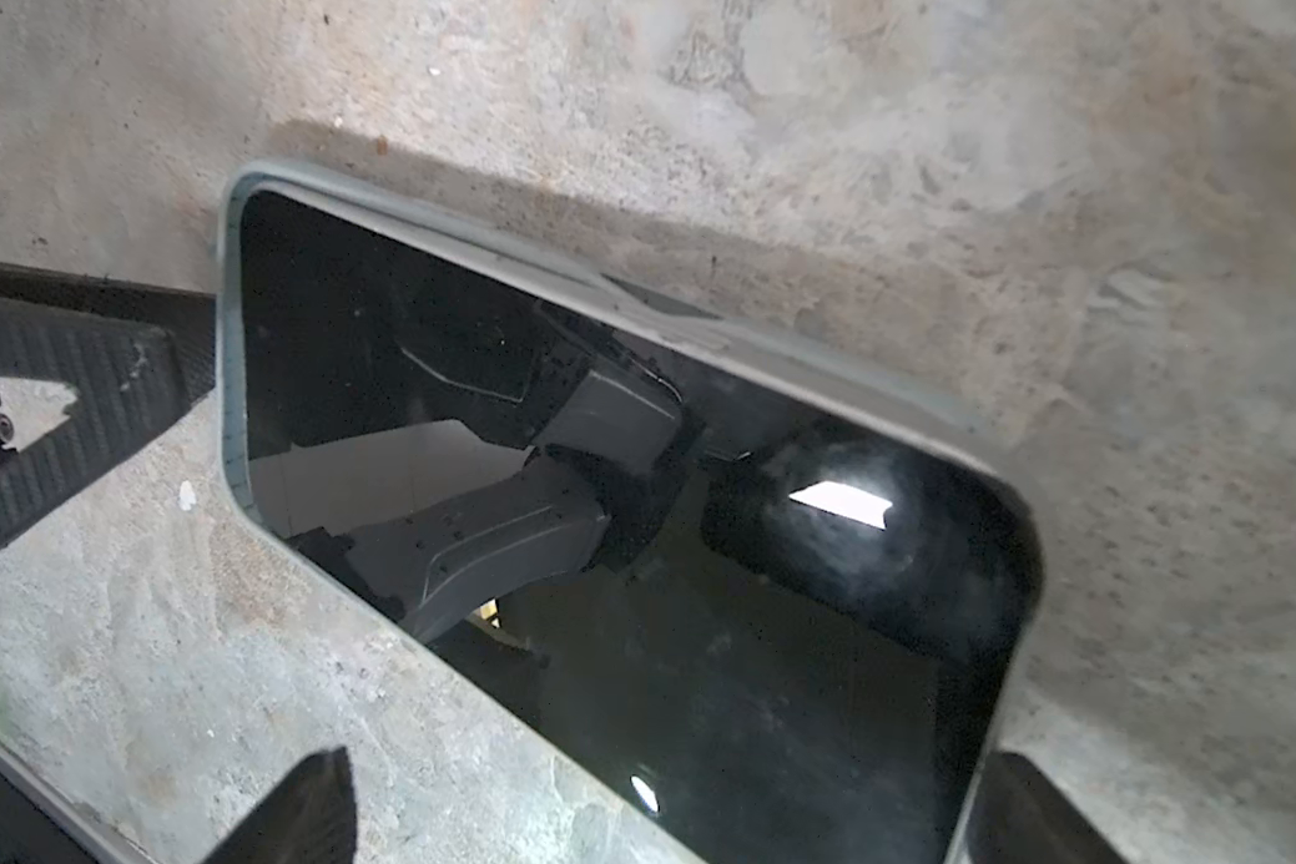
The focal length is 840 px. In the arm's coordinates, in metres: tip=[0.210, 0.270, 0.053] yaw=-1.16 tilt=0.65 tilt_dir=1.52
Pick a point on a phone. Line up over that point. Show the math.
Phone: at (629, 557)
Going straight down, the gripper lands at: (755, 672)
Gap right in the image ~ -0.022 m
Gap up in the image ~ 0.011 m
Image right, in the arm's axes = (cos(yaw), sin(yaw)) = (cos(-1.16), sin(-1.16)) = (0.399, -0.917)
Image up, in the arm's axes = (-sin(yaw), cos(yaw)) = (0.917, 0.399)
Move = gap right * image right + gap up * image up = -0.022 * (0.399, -0.917) + 0.011 * (0.917, 0.399) = (0.001, 0.025) m
Goal = tip + move = (0.210, 0.270) + (0.001, 0.025) = (0.211, 0.295) m
Distance to move = sqrt(0.001**2 + 0.025**2) = 0.025 m
Lined up to begin with (within 0.02 m)? 0.025 >= 0.02, so no
